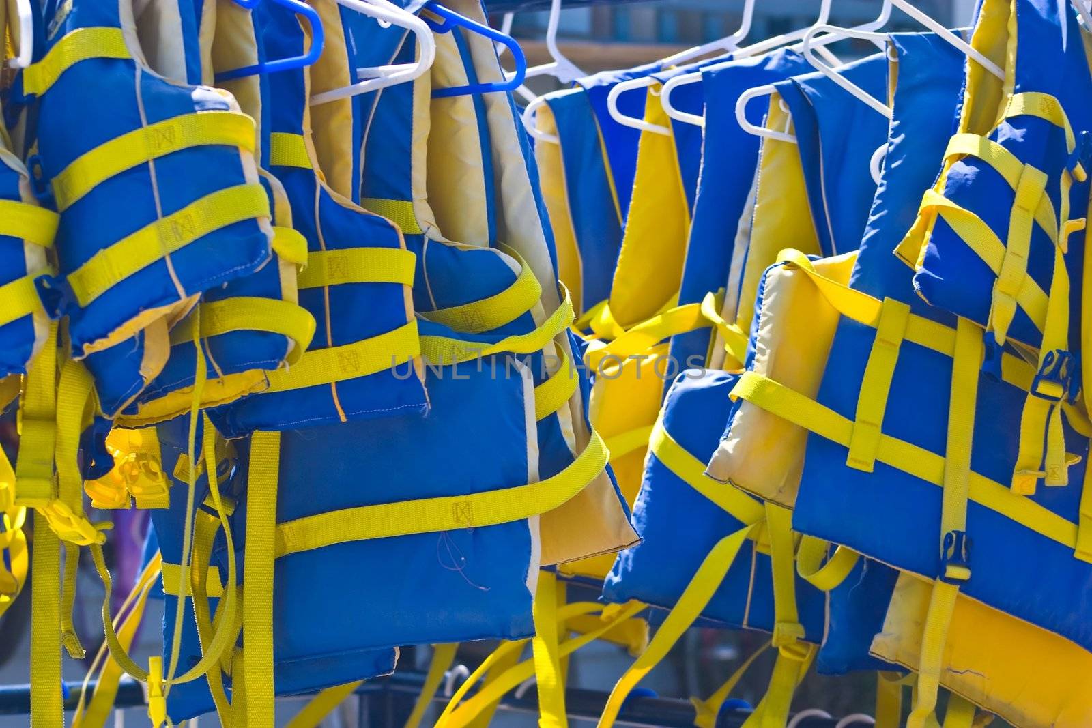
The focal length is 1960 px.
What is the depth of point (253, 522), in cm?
168.8
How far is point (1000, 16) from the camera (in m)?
1.874
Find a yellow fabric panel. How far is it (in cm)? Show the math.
Location: (787, 365)
Edge pixels: (753, 491), (816, 262)
Size in the image = √((816 - 753)² + (491 - 262)²) = 238 px
Real size ≈ 23.0 cm
Depth = focal length × real size / size in the image = 1960 × 23.0 / 238 = 189.4 cm
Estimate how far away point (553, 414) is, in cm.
181.0
